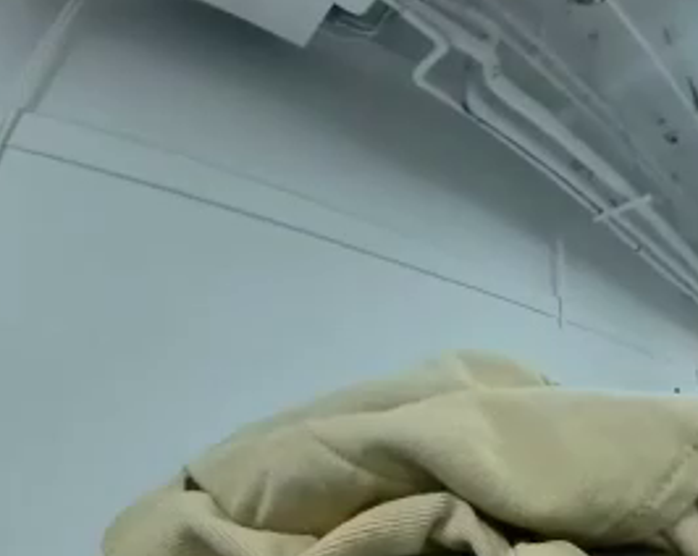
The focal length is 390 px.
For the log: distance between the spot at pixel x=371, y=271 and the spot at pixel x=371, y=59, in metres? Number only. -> 1.19
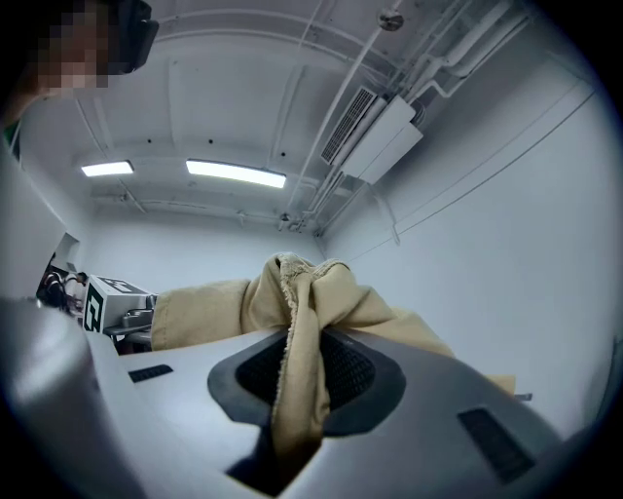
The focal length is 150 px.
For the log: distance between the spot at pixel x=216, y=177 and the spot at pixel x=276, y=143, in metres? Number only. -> 1.16
